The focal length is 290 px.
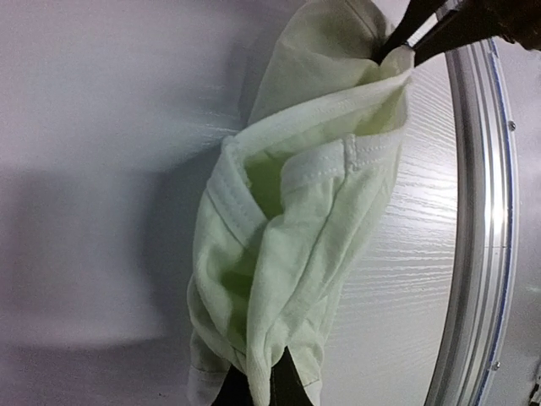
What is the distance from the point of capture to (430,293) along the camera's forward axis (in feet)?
0.531

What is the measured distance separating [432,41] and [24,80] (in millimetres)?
183

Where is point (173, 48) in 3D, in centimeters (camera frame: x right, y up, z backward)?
(-3.7, 6.3, -10.6)

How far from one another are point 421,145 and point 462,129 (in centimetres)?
7.0

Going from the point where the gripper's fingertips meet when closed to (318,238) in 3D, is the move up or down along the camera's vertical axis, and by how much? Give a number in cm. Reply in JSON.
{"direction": "up", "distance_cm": 4.1}

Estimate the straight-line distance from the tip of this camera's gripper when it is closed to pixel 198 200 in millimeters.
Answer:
59

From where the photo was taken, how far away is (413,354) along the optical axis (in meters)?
0.155

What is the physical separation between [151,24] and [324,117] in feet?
0.276

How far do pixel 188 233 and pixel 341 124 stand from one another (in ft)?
0.227

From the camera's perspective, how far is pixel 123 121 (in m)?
0.098

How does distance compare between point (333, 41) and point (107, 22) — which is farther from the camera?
point (333, 41)

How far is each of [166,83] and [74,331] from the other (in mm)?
104

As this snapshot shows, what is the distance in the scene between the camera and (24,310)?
7.8 cm

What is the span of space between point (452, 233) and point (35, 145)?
0.798 ft

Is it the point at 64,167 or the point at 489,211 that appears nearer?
the point at 64,167

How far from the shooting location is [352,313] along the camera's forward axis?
0.440 feet

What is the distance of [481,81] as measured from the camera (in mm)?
196

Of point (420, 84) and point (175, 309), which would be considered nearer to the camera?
point (175, 309)

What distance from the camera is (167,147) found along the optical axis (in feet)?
0.342

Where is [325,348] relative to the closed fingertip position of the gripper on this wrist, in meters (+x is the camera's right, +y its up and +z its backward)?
(0.031, -0.021, -0.034)

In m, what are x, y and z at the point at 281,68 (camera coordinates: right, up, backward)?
(0.008, 0.054, -0.112)

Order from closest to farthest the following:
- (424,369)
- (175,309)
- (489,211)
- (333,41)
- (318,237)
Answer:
(318,237) < (175,309) < (333,41) < (424,369) < (489,211)

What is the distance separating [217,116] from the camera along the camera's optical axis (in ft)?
0.370

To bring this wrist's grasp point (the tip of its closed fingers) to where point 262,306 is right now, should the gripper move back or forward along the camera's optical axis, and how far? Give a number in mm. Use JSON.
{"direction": "back", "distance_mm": 21}

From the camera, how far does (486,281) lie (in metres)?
0.177

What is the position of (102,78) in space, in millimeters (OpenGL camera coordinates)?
(-63, 47, -95)

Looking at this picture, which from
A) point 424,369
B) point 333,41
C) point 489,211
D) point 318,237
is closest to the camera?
point 318,237
